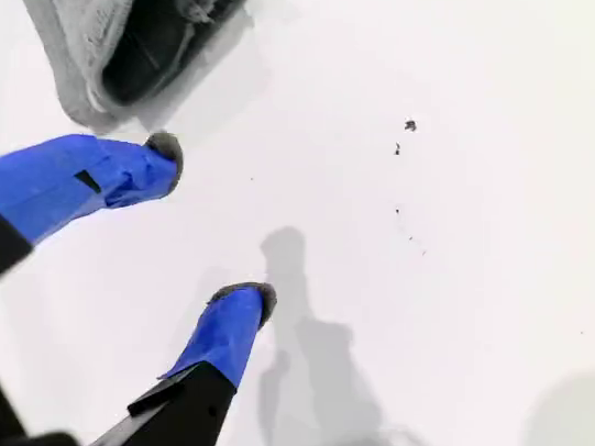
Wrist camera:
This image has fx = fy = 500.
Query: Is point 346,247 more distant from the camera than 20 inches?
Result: No.
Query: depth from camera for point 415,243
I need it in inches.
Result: Point 415,243 lies at roughly 7 inches from the camera.
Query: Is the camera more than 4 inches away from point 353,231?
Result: Yes.
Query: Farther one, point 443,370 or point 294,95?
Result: For point 443,370 versus point 294,95, the deeper object is point 294,95.
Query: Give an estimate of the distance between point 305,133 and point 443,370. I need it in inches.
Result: Measured in 3D, the distance from point 305,133 to point 443,370 is 4 inches.
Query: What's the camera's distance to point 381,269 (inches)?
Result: Along the camera's viewing axis, point 381,269 is 7 inches out.
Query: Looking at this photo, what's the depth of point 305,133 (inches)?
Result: From the viewpoint of this photo, point 305,133 is 8 inches away.
